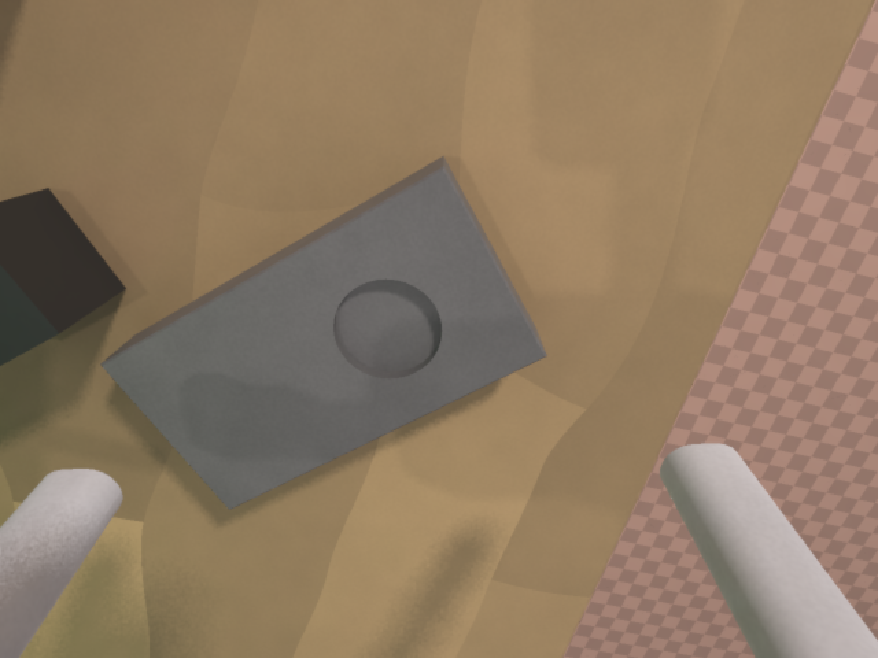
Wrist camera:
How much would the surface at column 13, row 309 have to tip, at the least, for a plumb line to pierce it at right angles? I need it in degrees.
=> 0
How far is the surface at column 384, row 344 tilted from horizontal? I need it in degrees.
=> 0
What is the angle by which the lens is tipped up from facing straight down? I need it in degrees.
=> 23
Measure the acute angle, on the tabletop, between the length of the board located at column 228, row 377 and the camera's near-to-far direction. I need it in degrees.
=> 61
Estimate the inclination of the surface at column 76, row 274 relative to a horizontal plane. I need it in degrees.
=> 90
